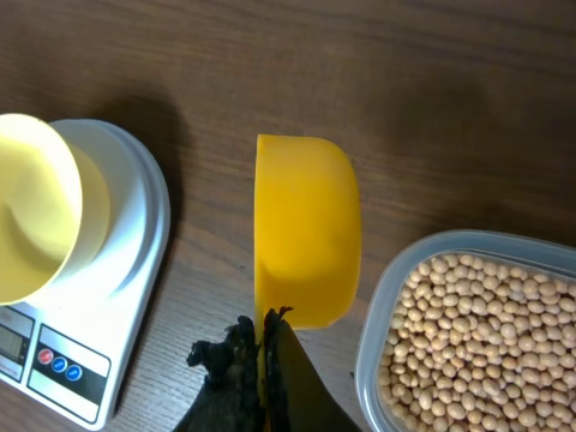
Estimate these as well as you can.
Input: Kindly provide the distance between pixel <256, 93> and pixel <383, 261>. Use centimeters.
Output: 15.2 cm
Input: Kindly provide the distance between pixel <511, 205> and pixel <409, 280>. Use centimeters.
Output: 10.2 cm
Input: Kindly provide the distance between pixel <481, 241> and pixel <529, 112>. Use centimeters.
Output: 11.9 cm
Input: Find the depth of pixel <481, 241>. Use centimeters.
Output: 19.6 cm
